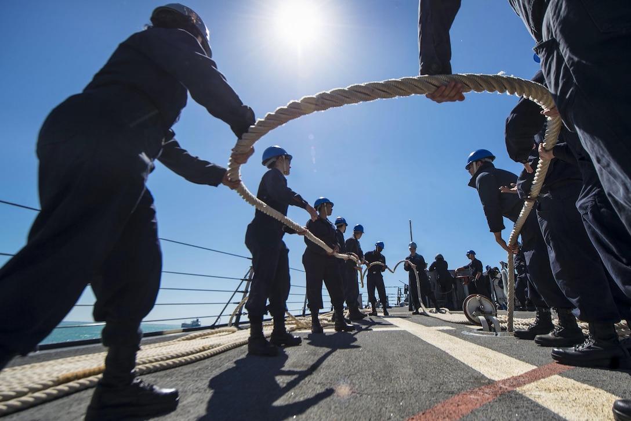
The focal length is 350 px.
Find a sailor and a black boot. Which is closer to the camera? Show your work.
Sailor: pixel (272, 256), depth ≈ 258.2 cm
Black boot: pixel (127, 391), depth ≈ 125.5 cm
Compare the depths: 125.5 < 258.2
Closer: black boot
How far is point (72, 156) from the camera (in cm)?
106.8
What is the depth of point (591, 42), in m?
0.871
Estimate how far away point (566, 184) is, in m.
2.010
